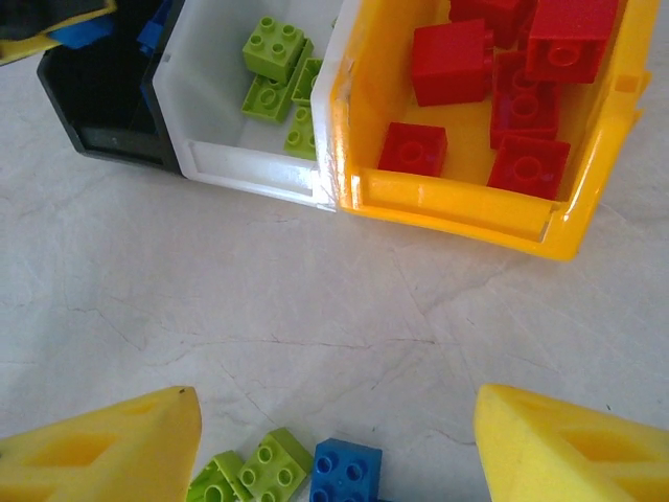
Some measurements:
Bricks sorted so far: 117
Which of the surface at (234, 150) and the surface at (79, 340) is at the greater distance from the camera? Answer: the surface at (79, 340)
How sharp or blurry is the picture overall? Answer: It is slightly soft and grainy, though the bricks and bins are still easy to make out.
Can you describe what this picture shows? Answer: Two yellow gripper fingers point over a pale, veined surface with a few green and blue toy bricks between them, while black, white and yellow bins holding bricks stand at the top.
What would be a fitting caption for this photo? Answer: Toy bricks sorted by colour into bins, seen from between two yellow gripper fingers.
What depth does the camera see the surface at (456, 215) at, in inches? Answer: 8.0 in
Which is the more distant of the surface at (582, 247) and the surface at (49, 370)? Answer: the surface at (49, 370)
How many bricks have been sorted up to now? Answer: 117 bricks
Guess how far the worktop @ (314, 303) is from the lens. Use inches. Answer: 10.2 in
